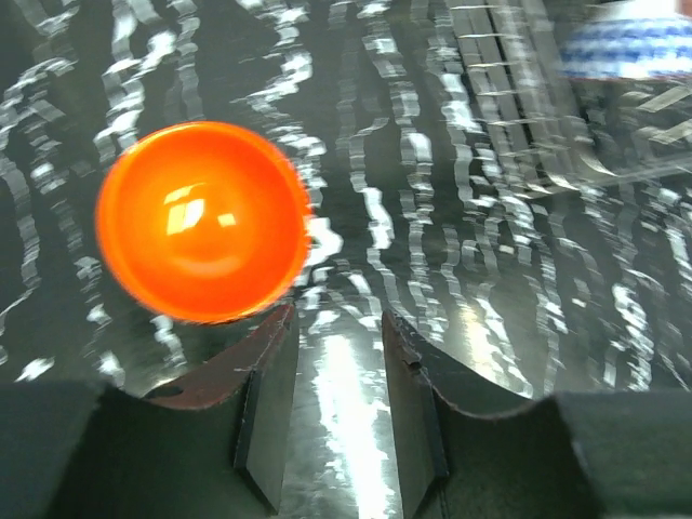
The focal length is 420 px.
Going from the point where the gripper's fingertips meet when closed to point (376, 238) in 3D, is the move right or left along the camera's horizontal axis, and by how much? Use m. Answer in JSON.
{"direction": "right", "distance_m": 0.026}

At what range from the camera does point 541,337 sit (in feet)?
1.23

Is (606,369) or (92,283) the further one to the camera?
(606,369)

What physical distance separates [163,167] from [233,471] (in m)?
0.21

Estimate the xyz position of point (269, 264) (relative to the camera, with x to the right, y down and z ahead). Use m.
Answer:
(-0.048, 0.001, 0.262)

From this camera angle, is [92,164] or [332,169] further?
[332,169]

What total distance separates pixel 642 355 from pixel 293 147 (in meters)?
0.38

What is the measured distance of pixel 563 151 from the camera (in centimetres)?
42.5

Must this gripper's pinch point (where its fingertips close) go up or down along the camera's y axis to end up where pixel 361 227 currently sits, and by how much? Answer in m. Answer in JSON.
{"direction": "up", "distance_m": 0.048}

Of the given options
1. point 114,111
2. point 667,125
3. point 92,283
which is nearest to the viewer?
point 92,283

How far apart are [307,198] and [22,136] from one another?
0.20 m

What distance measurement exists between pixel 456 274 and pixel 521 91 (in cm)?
21.1

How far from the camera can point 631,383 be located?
0.40 m

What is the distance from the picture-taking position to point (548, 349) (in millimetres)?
374

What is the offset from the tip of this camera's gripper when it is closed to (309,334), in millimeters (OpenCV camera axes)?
(-26, 34, 164)

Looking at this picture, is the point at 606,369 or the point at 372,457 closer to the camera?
the point at 372,457

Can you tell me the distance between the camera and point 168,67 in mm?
320

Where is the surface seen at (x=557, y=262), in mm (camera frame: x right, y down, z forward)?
(198, -1, 396)

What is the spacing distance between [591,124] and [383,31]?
0.24 metres

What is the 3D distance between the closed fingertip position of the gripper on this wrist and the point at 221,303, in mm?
118

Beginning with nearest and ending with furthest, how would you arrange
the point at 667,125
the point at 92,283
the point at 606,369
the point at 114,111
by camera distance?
the point at 92,283
the point at 114,111
the point at 606,369
the point at 667,125

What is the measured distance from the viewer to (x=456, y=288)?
35.8cm

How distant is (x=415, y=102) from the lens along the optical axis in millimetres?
383

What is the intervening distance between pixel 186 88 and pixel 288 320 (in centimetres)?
26.8

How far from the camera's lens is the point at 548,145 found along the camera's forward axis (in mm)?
421

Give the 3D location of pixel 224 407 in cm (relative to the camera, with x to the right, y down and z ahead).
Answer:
(-1.9, 2.2, 6.5)

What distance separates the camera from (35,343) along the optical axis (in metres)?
0.26
